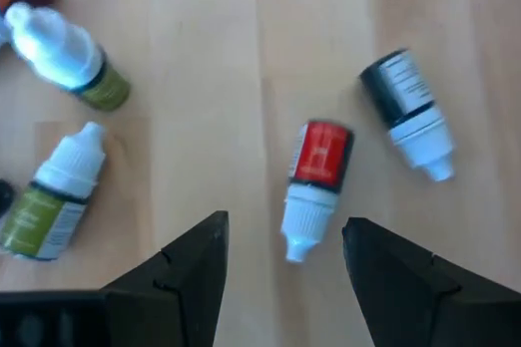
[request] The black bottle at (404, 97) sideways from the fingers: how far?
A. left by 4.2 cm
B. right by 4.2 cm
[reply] B. right by 4.2 cm
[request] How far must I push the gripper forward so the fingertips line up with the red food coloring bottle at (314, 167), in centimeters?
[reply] 1.0 cm
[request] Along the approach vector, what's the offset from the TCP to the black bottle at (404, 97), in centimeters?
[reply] 2.0 cm
